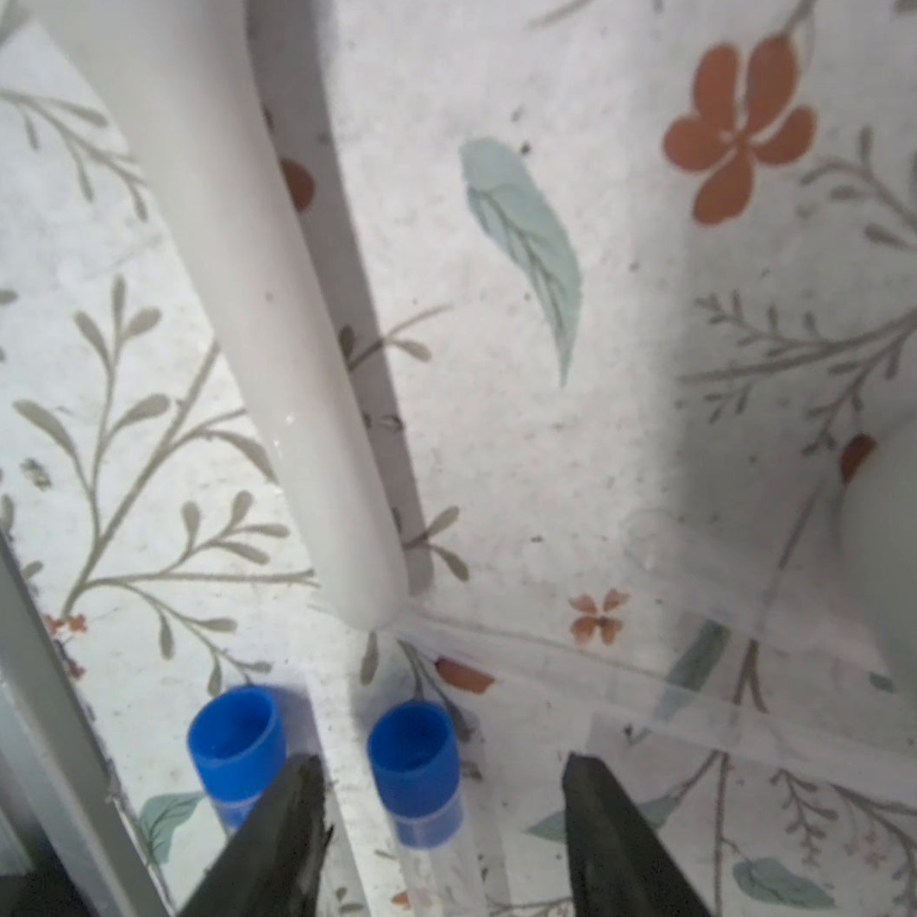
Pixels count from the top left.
(1) Would the white pestle be in the half of this photo touching the neighbouring image if the neighbour went on the right?
Solution: no
(2) Suppose another picture is butted against this photo's left edge. Is the white pestle nearer that shared border than the opposite edge?
Solution: yes
(3) Assuming x increases rightward, does the blue cap at [235, 738] have a smaller x-coordinate than the image's centre pixel?
Solution: yes
(4) Would the lens need a longer focus distance for the white pestle than for the blue cap at [235, 738]?
Solution: no
